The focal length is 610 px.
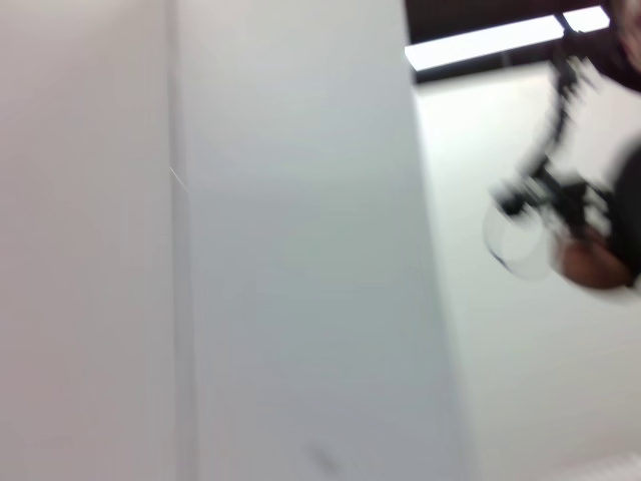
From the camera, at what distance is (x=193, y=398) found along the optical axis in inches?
33.77

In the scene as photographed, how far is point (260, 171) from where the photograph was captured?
3.094ft

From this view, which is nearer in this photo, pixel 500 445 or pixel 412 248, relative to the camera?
pixel 412 248

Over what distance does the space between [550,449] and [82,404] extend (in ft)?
4.687

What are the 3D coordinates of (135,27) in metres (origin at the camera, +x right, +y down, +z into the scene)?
(-0.287, -0.348, 0.993)

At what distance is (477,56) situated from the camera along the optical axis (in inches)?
101.03

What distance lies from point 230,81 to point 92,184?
0.317 meters

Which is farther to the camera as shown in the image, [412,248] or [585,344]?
[585,344]

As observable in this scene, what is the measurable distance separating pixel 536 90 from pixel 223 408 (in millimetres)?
1703

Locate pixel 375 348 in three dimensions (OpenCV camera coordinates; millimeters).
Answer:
(86, 148, 860)

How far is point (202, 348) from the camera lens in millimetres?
877

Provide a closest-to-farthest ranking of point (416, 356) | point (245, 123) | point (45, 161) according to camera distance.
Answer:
point (45, 161) < point (416, 356) < point (245, 123)

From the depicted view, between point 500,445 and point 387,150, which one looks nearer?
point 387,150

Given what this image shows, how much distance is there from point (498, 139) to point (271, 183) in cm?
135.7

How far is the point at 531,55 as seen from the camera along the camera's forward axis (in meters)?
2.503

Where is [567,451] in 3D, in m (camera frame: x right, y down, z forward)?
(0.702, 0.578, 1.706)

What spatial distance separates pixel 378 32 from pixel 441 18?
2.643 m

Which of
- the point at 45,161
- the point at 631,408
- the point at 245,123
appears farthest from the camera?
the point at 631,408

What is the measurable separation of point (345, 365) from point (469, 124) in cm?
147.0

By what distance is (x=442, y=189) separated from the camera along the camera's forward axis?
6.694 feet

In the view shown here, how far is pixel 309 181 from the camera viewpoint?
0.926 meters

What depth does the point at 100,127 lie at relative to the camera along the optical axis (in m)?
0.833

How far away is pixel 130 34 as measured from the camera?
963 millimetres
